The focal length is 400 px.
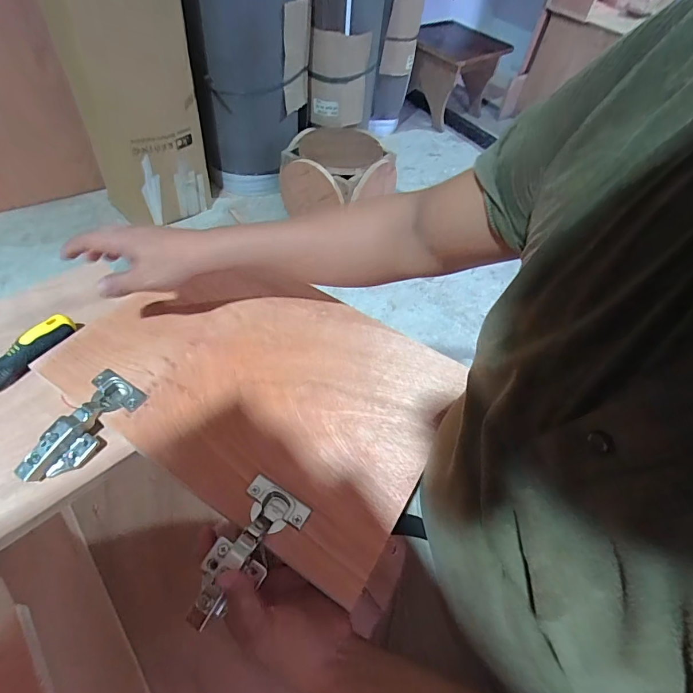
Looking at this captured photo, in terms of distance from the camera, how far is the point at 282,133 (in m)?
1.578

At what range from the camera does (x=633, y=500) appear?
0.610 ft

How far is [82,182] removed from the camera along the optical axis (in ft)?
4.966

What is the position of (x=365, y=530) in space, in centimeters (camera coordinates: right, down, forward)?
(1.7, 16.5, 36.3)

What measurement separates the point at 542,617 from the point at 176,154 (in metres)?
1.442

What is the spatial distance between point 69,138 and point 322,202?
904 mm

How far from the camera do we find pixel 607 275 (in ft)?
0.691

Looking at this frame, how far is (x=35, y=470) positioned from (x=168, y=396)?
0.421 ft

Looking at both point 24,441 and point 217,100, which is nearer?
point 24,441

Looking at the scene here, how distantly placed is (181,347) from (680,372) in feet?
1.463

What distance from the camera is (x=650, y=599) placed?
0.555 ft

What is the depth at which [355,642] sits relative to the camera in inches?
12.68

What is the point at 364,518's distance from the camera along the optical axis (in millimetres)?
370

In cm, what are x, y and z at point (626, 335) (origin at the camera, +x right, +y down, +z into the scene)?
(13.6, -0.5, 19.6)

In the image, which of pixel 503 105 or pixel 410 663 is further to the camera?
pixel 503 105

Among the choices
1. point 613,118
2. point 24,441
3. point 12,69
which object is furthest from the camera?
point 12,69

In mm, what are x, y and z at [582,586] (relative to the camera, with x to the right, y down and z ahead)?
(117, 120, 201)

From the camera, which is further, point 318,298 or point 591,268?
point 318,298

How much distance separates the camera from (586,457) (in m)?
0.212

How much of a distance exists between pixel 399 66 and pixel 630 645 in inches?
85.61

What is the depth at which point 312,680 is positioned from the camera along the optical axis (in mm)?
294

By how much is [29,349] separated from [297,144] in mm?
1158

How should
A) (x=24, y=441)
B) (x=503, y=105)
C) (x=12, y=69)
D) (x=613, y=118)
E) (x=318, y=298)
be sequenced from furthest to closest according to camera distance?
(x=503, y=105) → (x=12, y=69) → (x=318, y=298) → (x=24, y=441) → (x=613, y=118)
